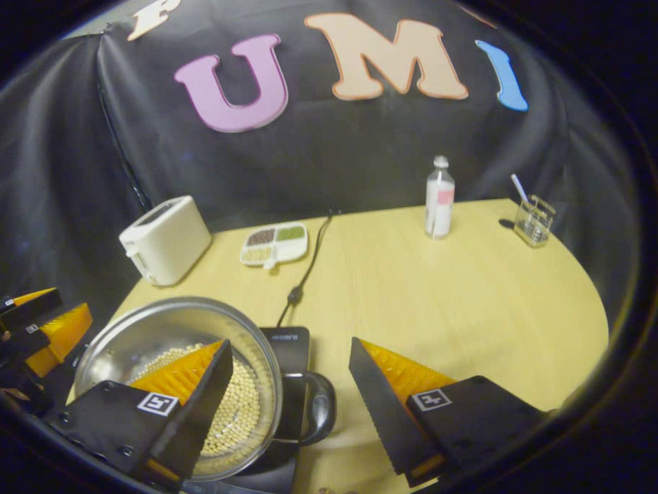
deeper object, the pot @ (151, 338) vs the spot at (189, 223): The spot at (189, 223).
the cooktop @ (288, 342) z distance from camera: 0.26 m.
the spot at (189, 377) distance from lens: 0.08 m.
